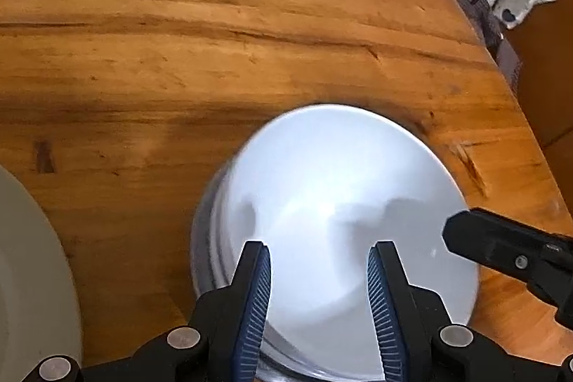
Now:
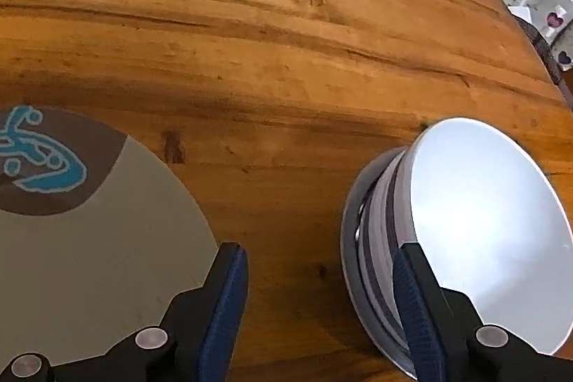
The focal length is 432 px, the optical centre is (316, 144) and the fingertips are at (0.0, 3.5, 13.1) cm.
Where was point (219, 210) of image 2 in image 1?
[87, 216]
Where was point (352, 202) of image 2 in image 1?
[206, 200]
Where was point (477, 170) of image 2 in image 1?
[341, 154]
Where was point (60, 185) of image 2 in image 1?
out of view
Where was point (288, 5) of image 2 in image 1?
out of view
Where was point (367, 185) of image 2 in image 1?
[218, 181]
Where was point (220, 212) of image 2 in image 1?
[88, 219]
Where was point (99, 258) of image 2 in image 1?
out of view
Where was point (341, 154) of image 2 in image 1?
[219, 146]
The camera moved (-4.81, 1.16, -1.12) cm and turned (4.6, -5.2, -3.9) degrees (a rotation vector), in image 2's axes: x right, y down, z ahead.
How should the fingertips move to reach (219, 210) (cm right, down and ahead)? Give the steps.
In image 1: (87, 216)
Lens distortion: too large to triangulate
Depth ≈ 20.2 cm
Right of the camera = (x - centre x) · depth / focal length = (219 - 316) · 20.2 / 432 = -4.5 cm
Down from the camera = (y - centre y) · depth / focal length = (210 - 144) · 20.2 / 432 = 3.1 cm
From the fingertips = (right, down, depth) - fingertips = (-4.5, 3.1, 20.2) - (0.0, 3.5, 13.1) = (-4.5, -0.4, 7.1) cm
Is that point where the fingertips would close? no
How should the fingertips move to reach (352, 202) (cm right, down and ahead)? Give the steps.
In image 1: (206, 200)
Lens distortion: small
Corrected for the turn = (206, 200) rotated by (-4.6, 5.2, 3.9) degrees = (241, 228)
Shift in x = 241 - 352 = -111 px
Pixels from centre = 241 - 316 = -75 px
Depth = (focal length · move right - pixels from centre · move ahead) / shift = (432 · (-4.81) - (-75) · (-1.12)) / (-111) = (-2077.92 - 84) / (-111) = -2161.92 / (-111) = 19.5 cm
Right of the camera = (x - centre x) · depth / focal length = (352 - 316) · 19.5 / 432 = 1.6 cm
Down from the camera = (y - centre y) · depth / focal length = (202 - 144) · 19.5 / 432 = 2.6 cm
From the fingertips = (right, down, depth) - fingertips = (1.6, 2.6, 19.5) - (0.0, 3.5, 13.1) = (1.6, -0.9, 6.4) cm
Is that point where the fingertips would close? no
